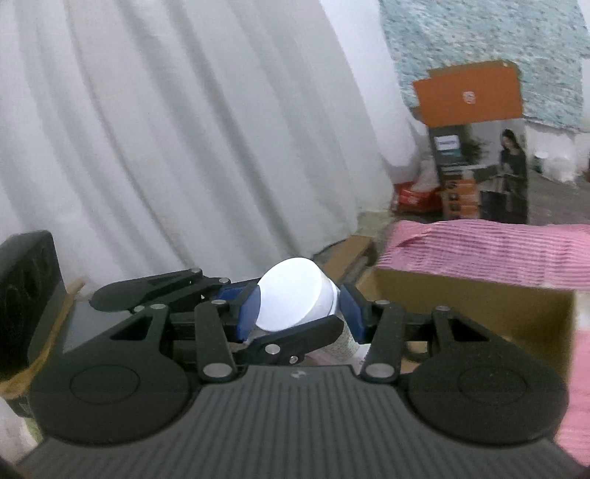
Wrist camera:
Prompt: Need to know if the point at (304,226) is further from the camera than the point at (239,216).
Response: Yep

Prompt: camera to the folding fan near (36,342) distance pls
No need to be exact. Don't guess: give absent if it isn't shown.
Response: absent

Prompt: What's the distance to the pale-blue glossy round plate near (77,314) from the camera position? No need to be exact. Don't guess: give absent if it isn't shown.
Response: absent

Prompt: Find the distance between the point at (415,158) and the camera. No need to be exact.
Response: Estimated at 171 cm.

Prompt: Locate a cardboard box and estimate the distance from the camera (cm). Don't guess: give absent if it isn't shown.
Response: (476,308), 32 cm

